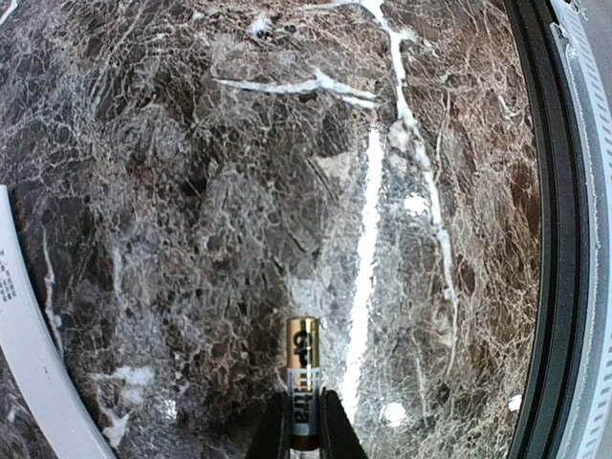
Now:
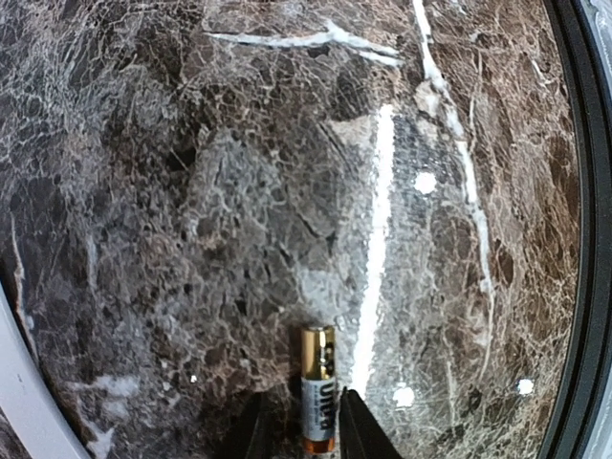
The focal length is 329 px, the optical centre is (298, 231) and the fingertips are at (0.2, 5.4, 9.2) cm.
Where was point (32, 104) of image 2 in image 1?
[61, 132]
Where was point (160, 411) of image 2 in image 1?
[171, 398]
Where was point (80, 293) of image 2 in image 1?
[106, 295]
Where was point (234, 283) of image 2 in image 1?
[237, 289]
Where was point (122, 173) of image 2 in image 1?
[145, 197]
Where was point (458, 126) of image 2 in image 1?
[425, 159]
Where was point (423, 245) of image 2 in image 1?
[392, 259]
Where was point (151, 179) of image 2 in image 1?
[169, 202]
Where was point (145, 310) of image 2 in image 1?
[163, 310]
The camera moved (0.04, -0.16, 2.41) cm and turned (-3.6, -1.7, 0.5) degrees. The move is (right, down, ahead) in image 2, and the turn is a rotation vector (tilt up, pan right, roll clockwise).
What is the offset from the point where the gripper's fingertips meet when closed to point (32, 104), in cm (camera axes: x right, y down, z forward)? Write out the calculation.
Match in image 1: (61, 132)
Lens distortion: too large to triangulate
Depth ≈ 8.9 cm
Right of the camera ≈ -10.0 cm
Down from the camera ≈ -4.7 cm
Offset = (right, down, depth) - fingertips = (-10.0, -4.7, 8.9) - (0.2, 5.4, 9.2) = (-10.2, -10.1, -0.3) cm
Between the fingers? no
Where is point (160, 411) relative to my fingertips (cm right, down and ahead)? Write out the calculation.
Match in image 1: (171, 398)
Lens distortion: too large to triangulate
Depth ≈ 9.0 cm
Right of the camera ≈ -4.5 cm
Down from the camera ≈ 5.9 cm
Offset = (right, down, depth) - fingertips = (-4.5, 5.9, 9.0) - (0.2, 5.4, 9.2) = (-4.7, 0.5, -0.2) cm
Between the fingers? maybe
